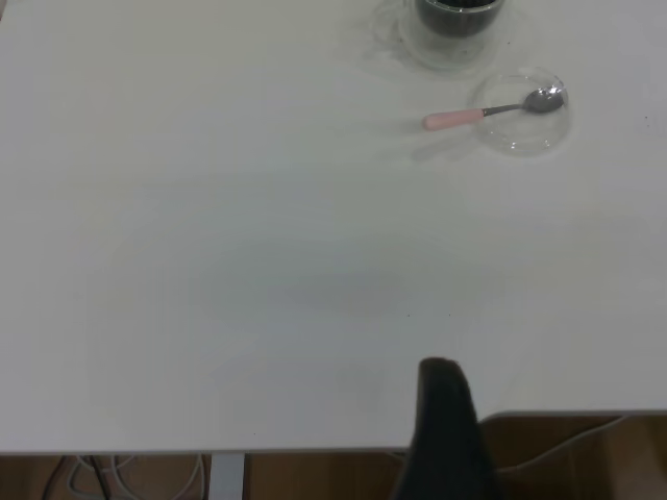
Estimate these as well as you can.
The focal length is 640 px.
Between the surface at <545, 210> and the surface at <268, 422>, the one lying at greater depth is the surface at <545, 210>.
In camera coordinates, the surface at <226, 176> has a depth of 54 cm.
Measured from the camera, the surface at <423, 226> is 52 cm away.
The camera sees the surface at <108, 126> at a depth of 56 cm.
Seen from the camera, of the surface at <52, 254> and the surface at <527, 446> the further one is the surface at <527, 446>.
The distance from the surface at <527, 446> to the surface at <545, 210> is 72 cm.
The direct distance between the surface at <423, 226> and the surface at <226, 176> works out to 17 cm.
